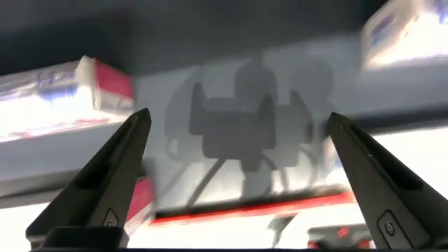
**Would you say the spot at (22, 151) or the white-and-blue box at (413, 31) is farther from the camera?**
the spot at (22, 151)

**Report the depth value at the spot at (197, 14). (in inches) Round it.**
9 inches

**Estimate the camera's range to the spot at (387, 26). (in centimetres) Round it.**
17 centimetres

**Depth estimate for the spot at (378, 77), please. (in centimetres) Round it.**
20 centimetres

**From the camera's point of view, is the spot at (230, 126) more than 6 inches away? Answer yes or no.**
yes

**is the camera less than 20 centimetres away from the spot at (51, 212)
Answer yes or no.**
yes

